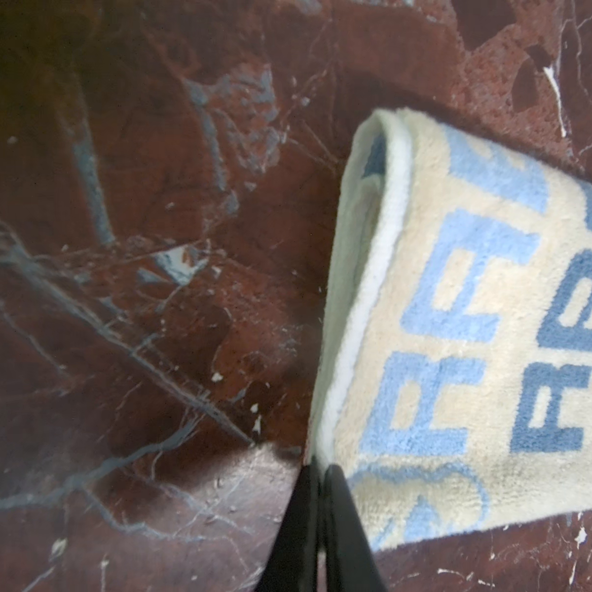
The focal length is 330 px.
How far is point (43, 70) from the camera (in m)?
0.07
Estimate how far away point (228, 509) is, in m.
0.11
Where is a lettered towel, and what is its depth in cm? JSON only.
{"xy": [551, 338], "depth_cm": 12.9}
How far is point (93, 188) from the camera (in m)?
0.08
